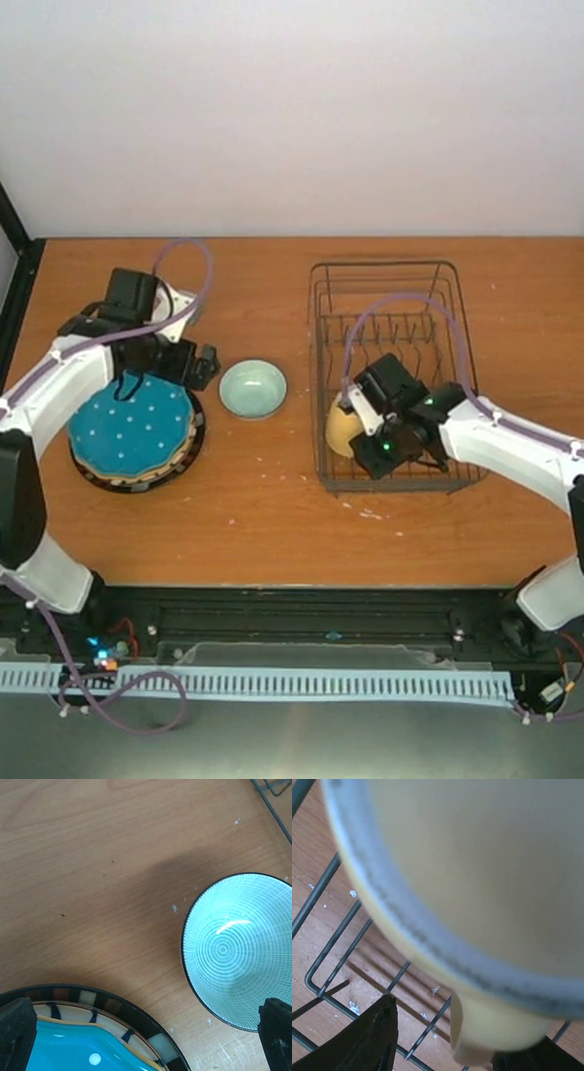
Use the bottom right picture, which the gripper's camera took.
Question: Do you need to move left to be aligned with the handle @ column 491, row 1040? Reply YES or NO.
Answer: NO.

